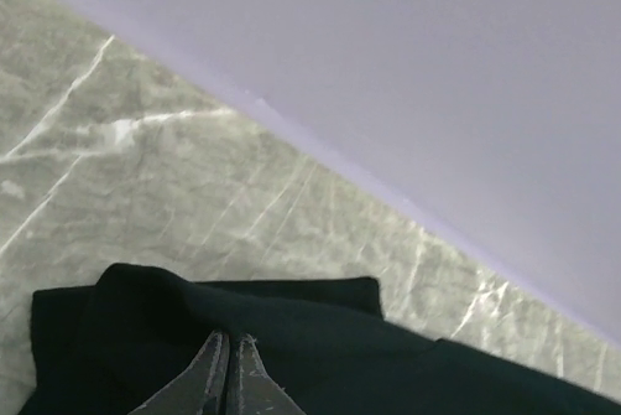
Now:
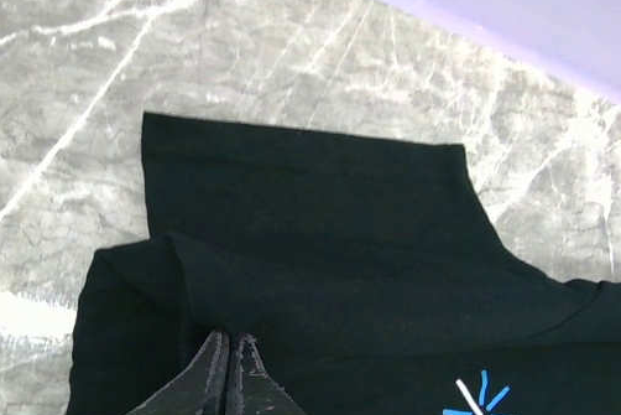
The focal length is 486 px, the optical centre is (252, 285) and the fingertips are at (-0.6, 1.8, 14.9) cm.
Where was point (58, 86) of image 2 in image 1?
out of view
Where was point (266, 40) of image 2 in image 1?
[205, 199]
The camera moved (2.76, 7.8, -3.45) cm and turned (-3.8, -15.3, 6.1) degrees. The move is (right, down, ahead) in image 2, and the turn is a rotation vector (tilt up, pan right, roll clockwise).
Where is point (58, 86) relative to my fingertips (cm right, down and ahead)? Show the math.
In image 1: out of view, so can't triangulate
Depth by eye: about 23.3 cm
Right of the camera: about -9.4 cm
Down from the camera: about -9.7 cm
Offset = (right, down, depth) - fingertips = (-9.4, -9.7, 23.3) - (-0.6, 1.8, 14.9) = (-8.8, -11.5, 8.4) cm
Is that point where the fingertips would close? no
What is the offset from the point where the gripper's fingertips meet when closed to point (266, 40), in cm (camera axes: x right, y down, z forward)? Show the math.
In image 1: (205, 199)
Lens distortion: small
With the camera's turn undone = (205, 199) rotated by (3.8, 15.3, -6.1) degrees = (325, 163)
Disparity in y = 163 - 40 = 123 px
Pixels from centre = 163 - 285 = -122 px
Depth = (focal length * move down - pixels from centre * move ahead) / disparity = (486 * 7.8 - (-122) * (-3.45)) / 123 = (3790.8 - 420.9) / 123 = 3369.9 / 123 = 27.4 cm
Right of the camera = (x - centre x) * depth / focal length = (266 - 252) * 27.4 / 486 = 0.8 cm
Down from the camera = (y - centre y) * depth / focal length = (40 - 285) * 27.4 / 486 = -13.8 cm
Offset = (right, down, depth) - fingertips = (0.8, -13.8, 27.4) - (-0.6, 1.8, 14.9) = (1.4, -15.6, 12.5) cm
Is that point where the fingertips would close? no
